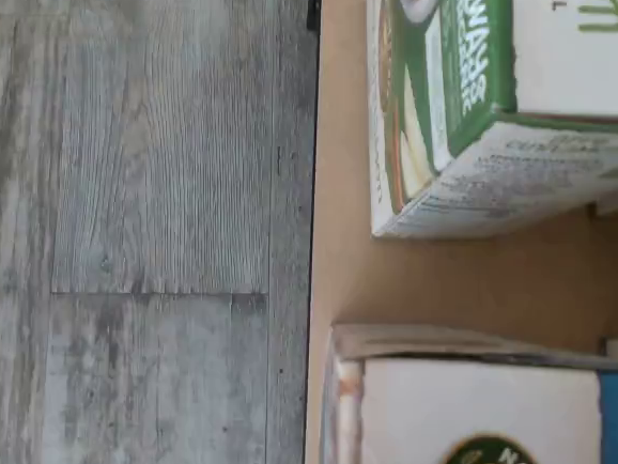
The green-fronted box located at <490, 105> closer than the bottom shelf located at <479, 284>? True or false?
true

Between point <123, 408> and point <336, 4>, which is at greater depth?
point <123, 408>

Checking: how far is point <234, 424> from my camera right now? [inches] A rough figure will do.
15

Depth comparison between point <438, 238> and point <305, 293>: which is farther?
point <305, 293>

Can you tell if point <110, 138> is more than 40 inches away from the camera? True or false?
false

